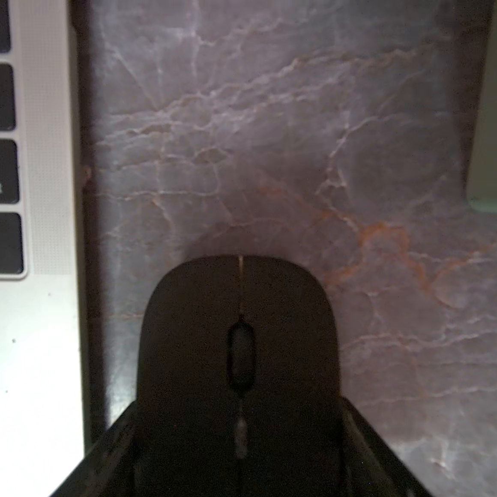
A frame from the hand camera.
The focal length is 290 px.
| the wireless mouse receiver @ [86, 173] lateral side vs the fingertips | Left. |
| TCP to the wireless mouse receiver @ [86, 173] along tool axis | 1.1 in. |
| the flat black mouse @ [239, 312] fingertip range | 1.6 in. |
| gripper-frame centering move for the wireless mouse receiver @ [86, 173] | Left 1.8 in; up 2.7 in. |
